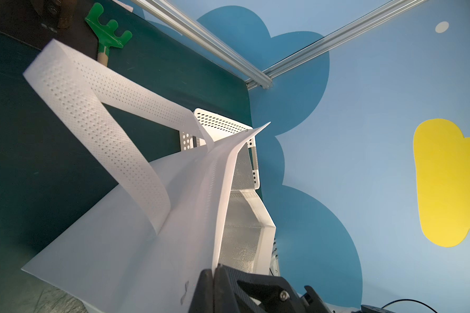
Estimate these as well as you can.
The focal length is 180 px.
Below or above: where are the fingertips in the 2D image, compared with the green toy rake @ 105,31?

The fingertips appear below the green toy rake @ 105,31 in the 2D image.

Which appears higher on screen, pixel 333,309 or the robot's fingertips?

In the photo, the robot's fingertips appear higher than pixel 333,309.

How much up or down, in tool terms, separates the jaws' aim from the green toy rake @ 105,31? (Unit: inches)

6.1 inches up in the tool frame.

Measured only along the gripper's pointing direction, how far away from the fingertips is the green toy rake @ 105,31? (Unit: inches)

About 14.0 inches, forward only.

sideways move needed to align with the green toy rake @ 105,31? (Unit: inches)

Something like 8.5 inches to the left.

